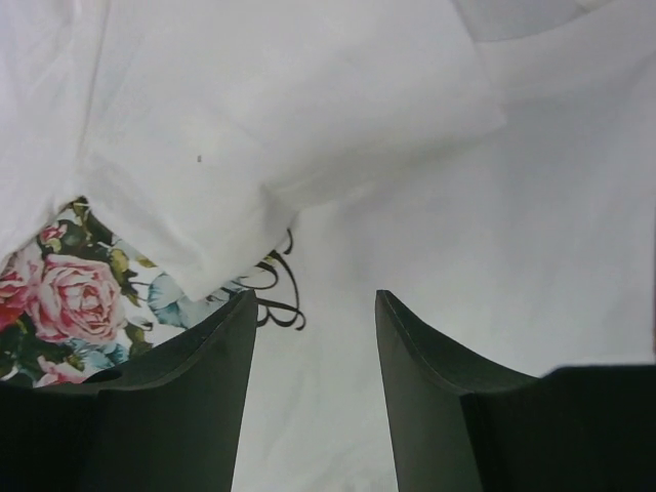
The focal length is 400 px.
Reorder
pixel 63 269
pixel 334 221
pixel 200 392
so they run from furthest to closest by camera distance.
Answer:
pixel 63 269 > pixel 334 221 > pixel 200 392

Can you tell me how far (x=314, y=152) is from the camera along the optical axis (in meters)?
0.202

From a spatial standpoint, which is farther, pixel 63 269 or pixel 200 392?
pixel 63 269

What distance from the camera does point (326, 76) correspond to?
191mm

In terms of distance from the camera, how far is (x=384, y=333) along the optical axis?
0.421 feet

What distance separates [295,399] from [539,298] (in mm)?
152

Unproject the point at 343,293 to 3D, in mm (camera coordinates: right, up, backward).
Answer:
(7, -25, -223)

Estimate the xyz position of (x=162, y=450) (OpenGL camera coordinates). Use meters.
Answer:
(-0.029, -0.035, -0.068)

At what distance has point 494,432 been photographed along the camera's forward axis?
5.0 centimetres

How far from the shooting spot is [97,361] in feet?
0.834

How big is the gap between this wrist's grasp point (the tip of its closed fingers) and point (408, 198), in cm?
8.3

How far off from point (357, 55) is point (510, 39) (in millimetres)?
69

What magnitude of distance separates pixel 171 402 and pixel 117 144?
0.610ft

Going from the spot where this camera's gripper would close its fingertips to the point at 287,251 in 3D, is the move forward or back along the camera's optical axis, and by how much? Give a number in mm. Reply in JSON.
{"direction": "forward", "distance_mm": 71}

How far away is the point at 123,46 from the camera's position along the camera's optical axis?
0.199 metres

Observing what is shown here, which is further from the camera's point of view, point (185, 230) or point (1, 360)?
point (1, 360)

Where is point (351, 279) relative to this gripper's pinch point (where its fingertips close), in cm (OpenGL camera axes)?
(1.7, 0.3, -7.1)

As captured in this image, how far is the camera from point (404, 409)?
3.80 inches

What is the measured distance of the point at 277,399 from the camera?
24.9 cm

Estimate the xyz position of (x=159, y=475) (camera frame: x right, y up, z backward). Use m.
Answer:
(-0.030, -0.040, -0.070)

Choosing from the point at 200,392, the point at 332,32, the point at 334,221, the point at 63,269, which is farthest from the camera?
the point at 63,269

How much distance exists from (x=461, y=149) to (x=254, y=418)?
0.662ft

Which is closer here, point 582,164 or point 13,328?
point 582,164

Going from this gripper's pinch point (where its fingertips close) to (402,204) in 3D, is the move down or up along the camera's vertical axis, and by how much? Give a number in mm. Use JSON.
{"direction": "up", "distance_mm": 42}

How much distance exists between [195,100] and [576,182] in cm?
19.2

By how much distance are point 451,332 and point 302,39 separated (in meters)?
0.169

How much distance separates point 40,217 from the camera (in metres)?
0.231
